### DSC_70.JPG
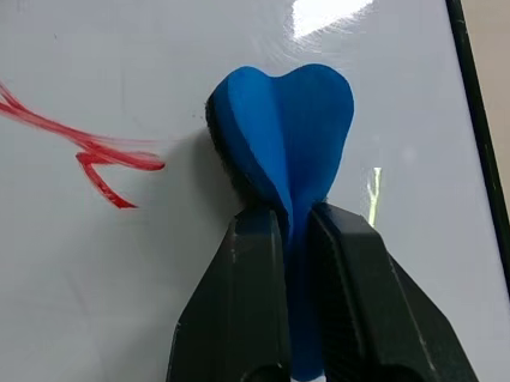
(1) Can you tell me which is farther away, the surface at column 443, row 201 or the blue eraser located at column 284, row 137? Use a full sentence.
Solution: Measured from the camera, the farther of the surface at column 443, row 201 and the blue eraser located at column 284, row 137 is the surface at column 443, row 201.
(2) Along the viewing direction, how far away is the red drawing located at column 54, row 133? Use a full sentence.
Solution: The camera sees the red drawing located at column 54, row 133 at a depth of 4.5 in.
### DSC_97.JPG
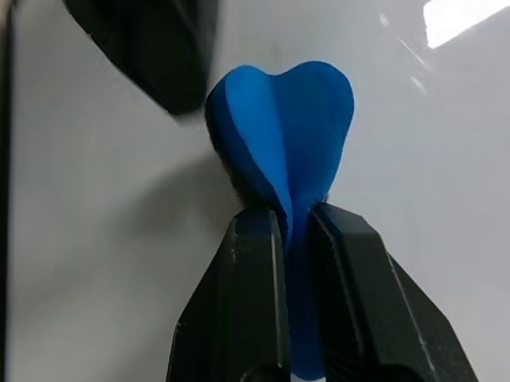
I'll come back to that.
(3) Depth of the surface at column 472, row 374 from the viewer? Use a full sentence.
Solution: Seen from the camera, the surface at column 472, row 374 lies at a depth of 2.5 in.
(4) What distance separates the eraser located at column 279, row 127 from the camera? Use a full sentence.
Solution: The camera is separated from the eraser located at column 279, row 127 by 4.2 in.
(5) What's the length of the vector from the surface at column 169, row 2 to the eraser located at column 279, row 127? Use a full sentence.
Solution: The eraser located at column 279, row 127 lies at a distance from the surface at column 169, row 2 of about 1.5 in.
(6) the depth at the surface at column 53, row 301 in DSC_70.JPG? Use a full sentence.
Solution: The depth at the surface at column 53, row 301 in DSC_70.JPG is 4.1 in.
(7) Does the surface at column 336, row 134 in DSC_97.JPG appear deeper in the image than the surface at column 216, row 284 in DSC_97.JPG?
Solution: yes
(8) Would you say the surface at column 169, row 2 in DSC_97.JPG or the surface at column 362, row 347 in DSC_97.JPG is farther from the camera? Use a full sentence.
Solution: Comparing how far the surface at column 169, row 2 in DSC_97.JPG and the surface at column 362, row 347 in DSC_97.JPG are from the camera, the farther is the surface at column 169, row 2 in DSC_97.JPG.
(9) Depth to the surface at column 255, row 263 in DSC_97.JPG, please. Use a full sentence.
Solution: The distance from the camera to the surface at column 255, row 263 in DSC_97.JPG comes out to 2.8 in.
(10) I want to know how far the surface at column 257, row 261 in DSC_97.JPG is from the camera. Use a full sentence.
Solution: The range from the camera to the surface at column 257, row 261 in DSC_97.JPG is 2.8 in.
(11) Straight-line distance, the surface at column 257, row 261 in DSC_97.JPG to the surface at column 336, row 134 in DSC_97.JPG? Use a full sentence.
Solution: Taking depth into account, the surface at column 257, row 261 in DSC_97.JPG and the surface at column 336, row 134 in DSC_97.JPG are 1.8 in apart.
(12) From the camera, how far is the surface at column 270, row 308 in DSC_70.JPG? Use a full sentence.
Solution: The estimated depth of the surface at column 270, row 308 in DSC_70.JPG from the camera is 2.6 in.
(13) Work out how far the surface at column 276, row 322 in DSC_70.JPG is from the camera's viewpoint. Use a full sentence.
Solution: Relative to the camera, the surface at column 276, row 322 in DSC_70.JPG sits at a depth of 2.5 in.
